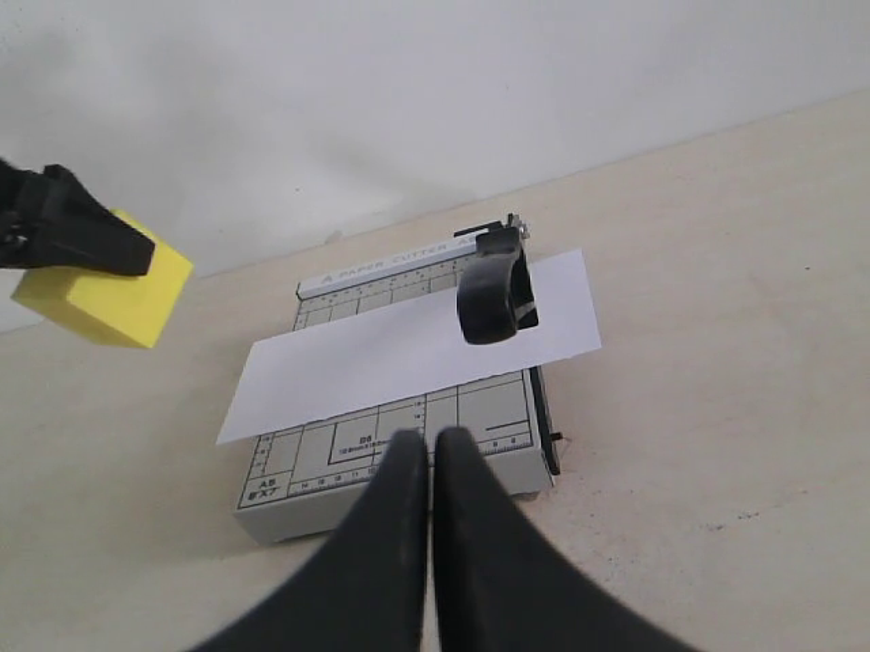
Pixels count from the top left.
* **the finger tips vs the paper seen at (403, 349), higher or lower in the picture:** Lower.
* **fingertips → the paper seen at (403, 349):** 0.326 metres.
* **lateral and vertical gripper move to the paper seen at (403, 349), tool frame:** 0.016 metres left, then 0.116 metres down.
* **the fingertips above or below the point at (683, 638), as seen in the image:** Above.
